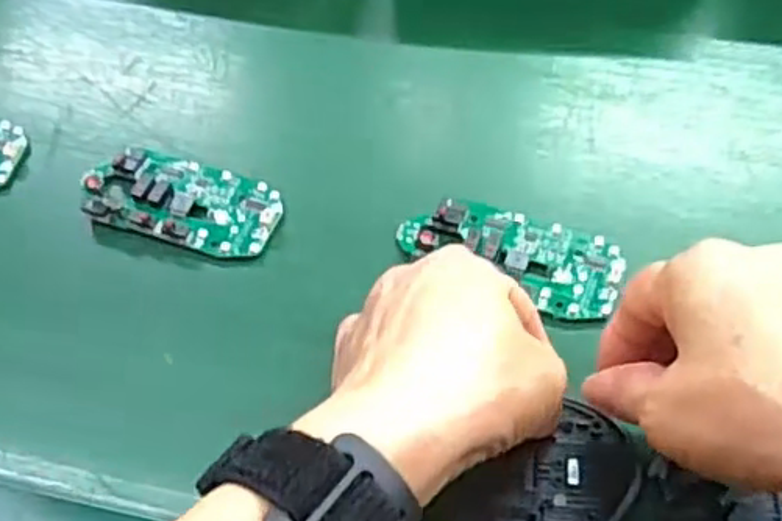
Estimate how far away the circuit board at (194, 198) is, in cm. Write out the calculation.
Opposite edges: (84, 175), (275, 231)
Actual span: about 9.2 cm
Span in pixels = sqrt((275 - 84)^2 + (231 - 175)^2) = 199 px
Focal length: about 890 px
Distance = focal length * actual span / span in pixels = 890 * 9.2 / 199 = 41.1 cm
